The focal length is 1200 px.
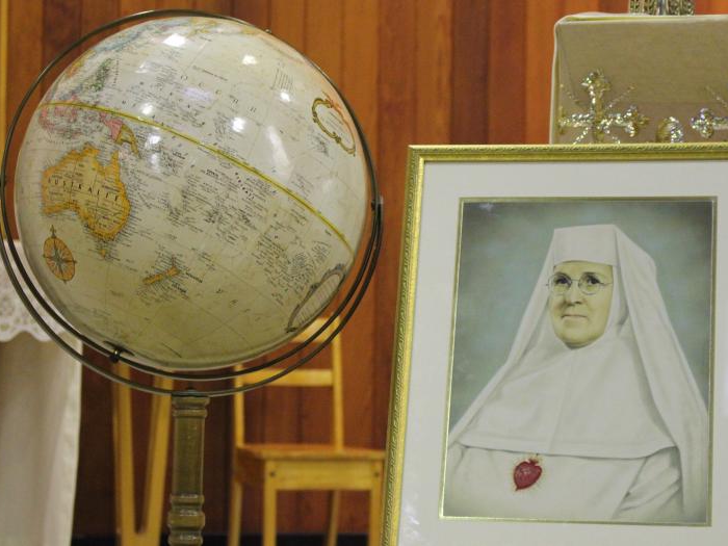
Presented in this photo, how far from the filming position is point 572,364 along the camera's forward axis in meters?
1.82

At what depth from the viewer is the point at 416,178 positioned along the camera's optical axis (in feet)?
6.30

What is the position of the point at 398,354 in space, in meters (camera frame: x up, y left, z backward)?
(-0.12, -0.05, -1.83)

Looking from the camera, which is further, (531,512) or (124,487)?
(124,487)

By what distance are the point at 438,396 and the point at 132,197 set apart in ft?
1.94

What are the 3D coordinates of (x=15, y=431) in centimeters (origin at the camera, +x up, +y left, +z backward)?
(-44, 97, -331)

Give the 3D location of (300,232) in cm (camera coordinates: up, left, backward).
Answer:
(5, 8, -156)

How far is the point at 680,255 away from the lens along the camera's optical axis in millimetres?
1827

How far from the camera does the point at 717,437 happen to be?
5.70 feet

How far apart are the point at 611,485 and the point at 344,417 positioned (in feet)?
10.4

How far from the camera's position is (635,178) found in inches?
73.6

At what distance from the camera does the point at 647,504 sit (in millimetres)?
1736

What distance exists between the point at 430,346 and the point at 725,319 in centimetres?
44

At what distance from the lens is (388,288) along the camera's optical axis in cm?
486

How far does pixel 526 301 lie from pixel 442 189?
23 centimetres

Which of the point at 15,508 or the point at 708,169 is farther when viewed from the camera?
the point at 15,508

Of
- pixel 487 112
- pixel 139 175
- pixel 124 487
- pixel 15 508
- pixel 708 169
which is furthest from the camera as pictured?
pixel 487 112

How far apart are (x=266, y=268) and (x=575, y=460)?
1.85ft

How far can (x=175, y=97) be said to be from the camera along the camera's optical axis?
5.01ft

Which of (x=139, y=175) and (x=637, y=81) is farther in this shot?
(x=637, y=81)

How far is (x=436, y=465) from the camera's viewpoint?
5.86ft

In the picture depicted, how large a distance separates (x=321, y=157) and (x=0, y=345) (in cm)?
208

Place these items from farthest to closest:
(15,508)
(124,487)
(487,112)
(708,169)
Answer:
(487,112) > (124,487) > (15,508) > (708,169)
